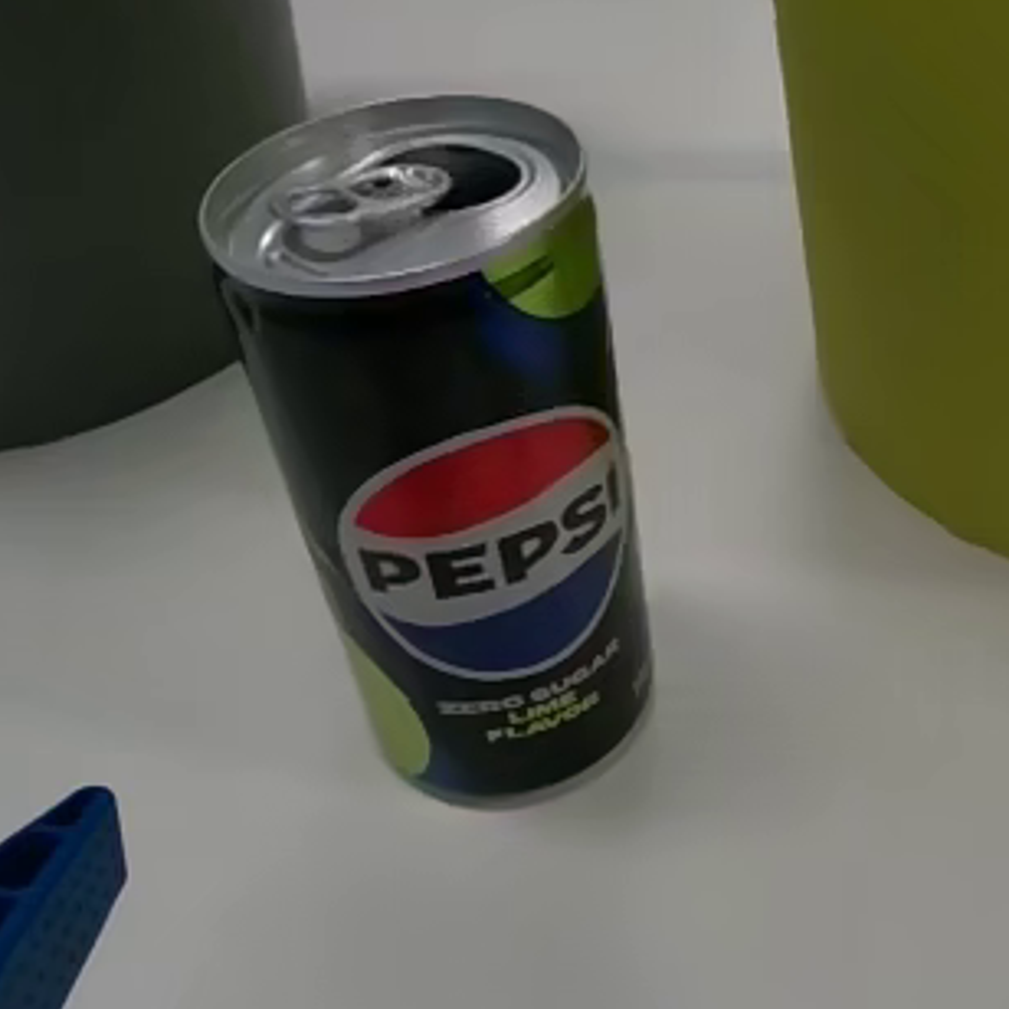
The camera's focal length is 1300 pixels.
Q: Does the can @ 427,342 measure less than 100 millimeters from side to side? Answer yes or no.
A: Yes.
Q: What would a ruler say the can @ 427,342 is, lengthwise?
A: ~0.111 meters.
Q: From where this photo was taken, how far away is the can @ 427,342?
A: ~0.159 meters.
